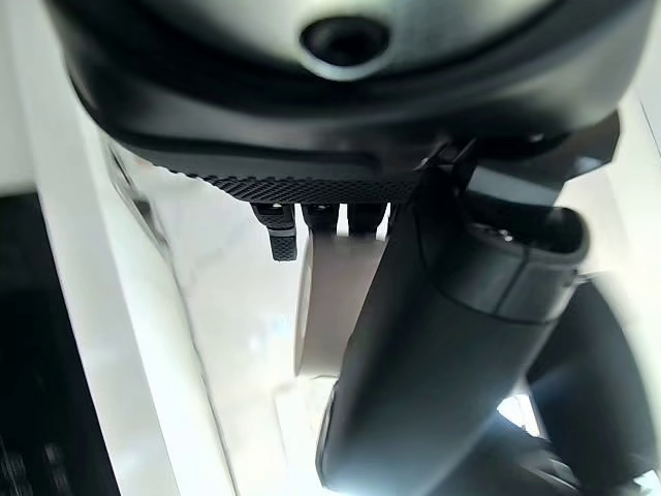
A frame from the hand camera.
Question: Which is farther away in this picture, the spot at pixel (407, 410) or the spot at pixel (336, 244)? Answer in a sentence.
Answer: Of the spot at pixel (407, 410) and the spot at pixel (336, 244), the one with the larger depth is the spot at pixel (336, 244).

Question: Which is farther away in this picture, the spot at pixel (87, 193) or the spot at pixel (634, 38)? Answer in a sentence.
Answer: Of the spot at pixel (87, 193) and the spot at pixel (634, 38), the one with the larger depth is the spot at pixel (87, 193).

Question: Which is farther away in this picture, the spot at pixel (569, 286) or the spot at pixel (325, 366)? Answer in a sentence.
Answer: Of the spot at pixel (569, 286) and the spot at pixel (325, 366), the one with the larger depth is the spot at pixel (325, 366).

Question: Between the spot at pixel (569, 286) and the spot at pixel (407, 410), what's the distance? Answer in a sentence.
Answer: The spot at pixel (407, 410) lies at a distance from the spot at pixel (569, 286) of about 1.8 inches.

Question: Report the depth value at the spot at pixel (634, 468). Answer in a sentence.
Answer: The range from the camera to the spot at pixel (634, 468) is 4.3 inches.

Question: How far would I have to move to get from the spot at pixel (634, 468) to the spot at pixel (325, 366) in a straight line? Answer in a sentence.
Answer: As the crow flies, the spot at pixel (634, 468) to the spot at pixel (325, 366) is 4.7 inches.

